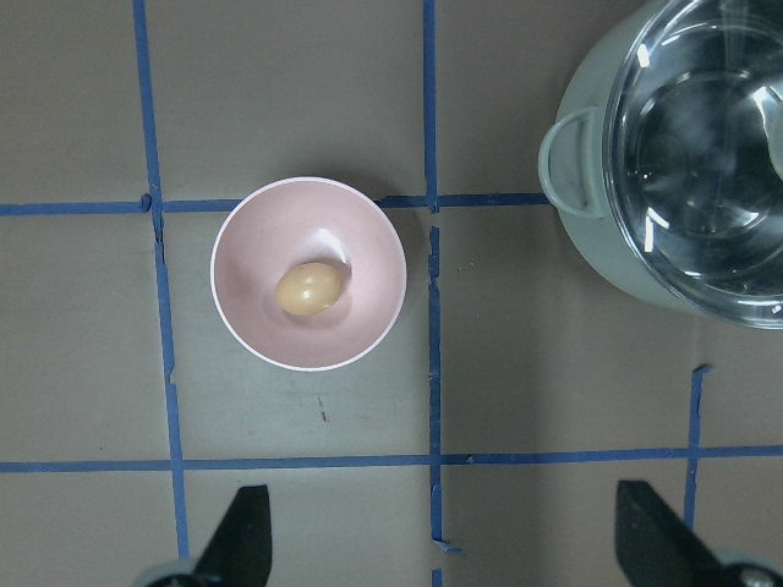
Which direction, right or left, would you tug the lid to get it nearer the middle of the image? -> left
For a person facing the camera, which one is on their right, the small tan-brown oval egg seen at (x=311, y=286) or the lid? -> the small tan-brown oval egg
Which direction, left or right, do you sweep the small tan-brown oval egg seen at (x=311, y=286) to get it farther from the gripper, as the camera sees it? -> left
